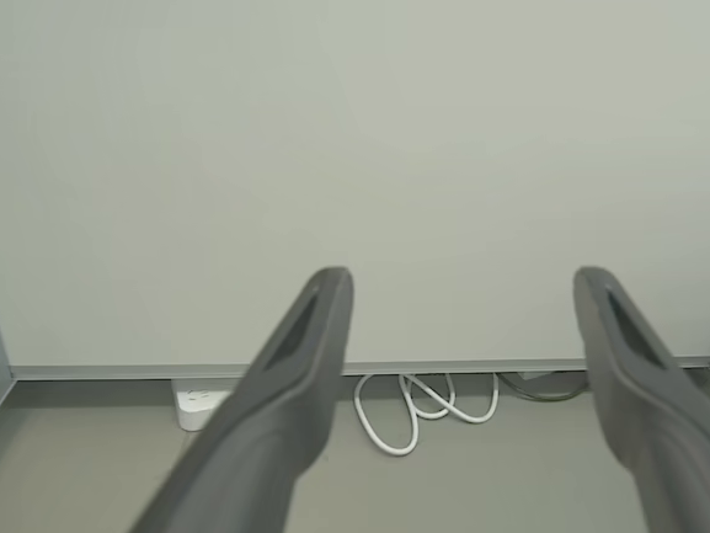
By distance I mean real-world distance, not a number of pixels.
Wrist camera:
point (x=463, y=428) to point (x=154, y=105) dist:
20.6 in
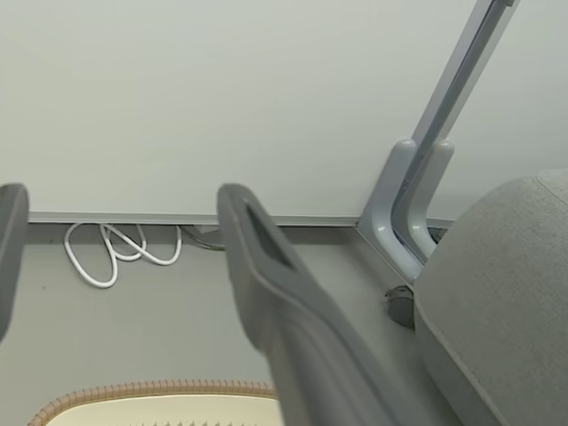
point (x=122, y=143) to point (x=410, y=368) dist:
20.8 in
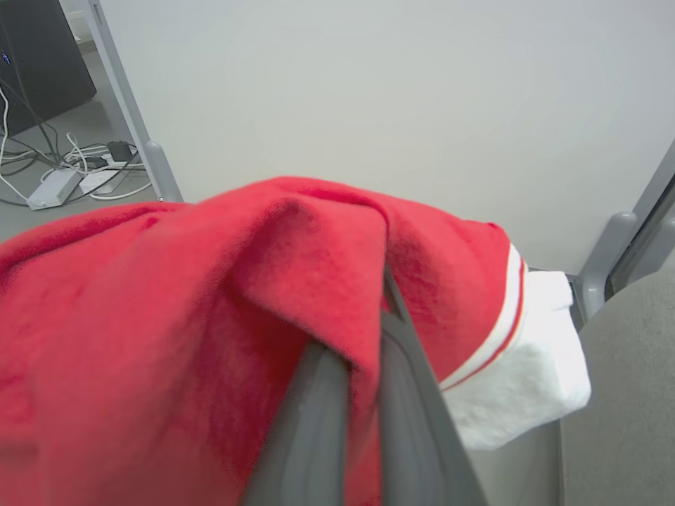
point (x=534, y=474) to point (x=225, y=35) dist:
32.8 in
